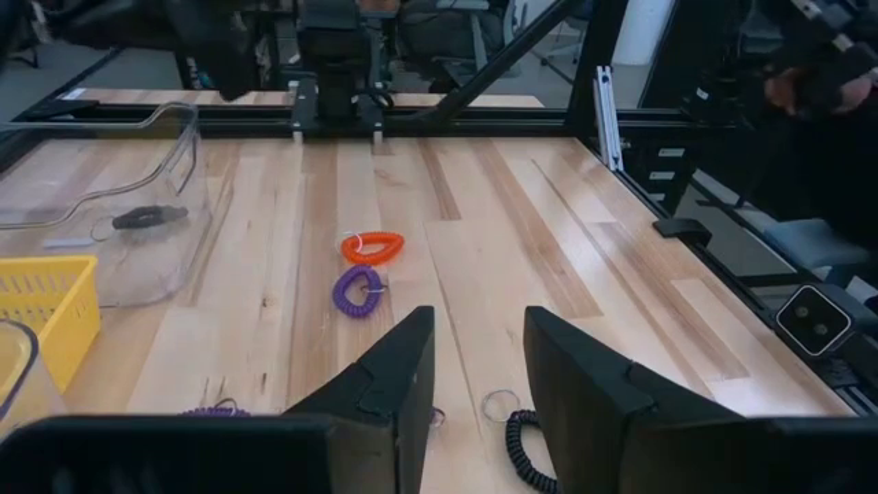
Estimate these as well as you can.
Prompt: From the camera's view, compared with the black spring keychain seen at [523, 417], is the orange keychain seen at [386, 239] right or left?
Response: left

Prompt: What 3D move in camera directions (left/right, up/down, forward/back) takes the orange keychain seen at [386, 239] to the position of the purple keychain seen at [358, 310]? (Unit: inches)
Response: left: 0.5 inches, then down: 2.3 inches, then back: 3.1 inches

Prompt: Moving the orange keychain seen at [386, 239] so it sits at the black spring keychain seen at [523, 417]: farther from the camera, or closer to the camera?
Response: closer

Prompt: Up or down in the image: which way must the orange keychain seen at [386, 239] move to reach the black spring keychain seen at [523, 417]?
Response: down

